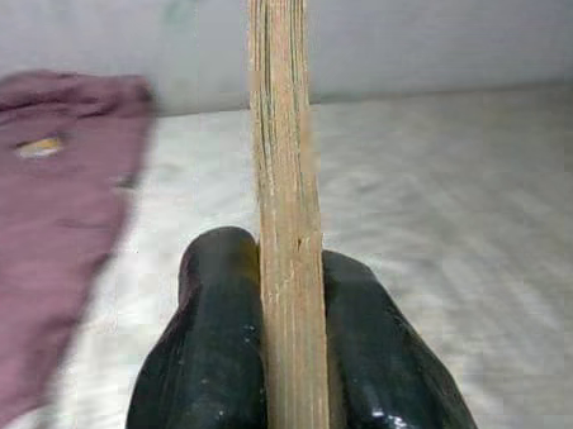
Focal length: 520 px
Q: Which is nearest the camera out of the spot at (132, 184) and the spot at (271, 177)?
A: spot at (271, 177)
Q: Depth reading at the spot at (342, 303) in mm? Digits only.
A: 73
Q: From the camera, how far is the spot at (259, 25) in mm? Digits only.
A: 94
